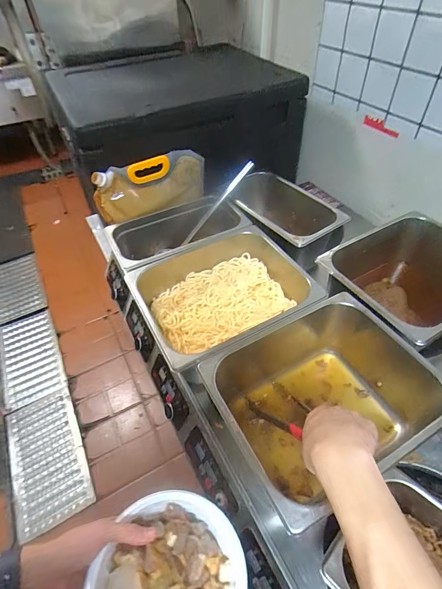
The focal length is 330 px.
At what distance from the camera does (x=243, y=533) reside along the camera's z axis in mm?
515

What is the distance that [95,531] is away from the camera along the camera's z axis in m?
0.37

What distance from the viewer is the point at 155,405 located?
1556mm

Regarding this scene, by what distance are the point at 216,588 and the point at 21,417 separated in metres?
1.58

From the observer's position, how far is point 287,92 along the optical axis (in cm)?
95.3

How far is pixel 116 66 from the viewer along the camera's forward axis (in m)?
1.13

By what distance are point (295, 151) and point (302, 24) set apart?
1.505 ft

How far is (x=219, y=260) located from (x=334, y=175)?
60.8cm

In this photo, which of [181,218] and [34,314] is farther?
[34,314]

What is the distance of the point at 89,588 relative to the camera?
346 mm

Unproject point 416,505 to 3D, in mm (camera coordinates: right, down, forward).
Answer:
(283, 306, 476)

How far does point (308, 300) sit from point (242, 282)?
18.5cm

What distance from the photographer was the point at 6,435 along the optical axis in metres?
1.53

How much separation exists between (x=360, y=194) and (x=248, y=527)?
0.97 metres

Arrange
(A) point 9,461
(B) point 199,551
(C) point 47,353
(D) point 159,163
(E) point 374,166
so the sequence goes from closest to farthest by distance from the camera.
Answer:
(B) point 199,551 → (D) point 159,163 → (E) point 374,166 → (A) point 9,461 → (C) point 47,353

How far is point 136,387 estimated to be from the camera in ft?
5.36

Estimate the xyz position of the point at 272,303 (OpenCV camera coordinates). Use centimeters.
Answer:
(11.2, 2.0, 71.9)

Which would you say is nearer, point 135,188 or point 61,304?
point 135,188

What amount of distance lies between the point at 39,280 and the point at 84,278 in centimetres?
36.1

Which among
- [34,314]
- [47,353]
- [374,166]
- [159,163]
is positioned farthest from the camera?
[34,314]

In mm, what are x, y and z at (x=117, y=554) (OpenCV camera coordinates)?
(-123, 310, 393)

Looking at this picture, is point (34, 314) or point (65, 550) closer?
point (65, 550)

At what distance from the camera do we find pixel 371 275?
2.821 ft
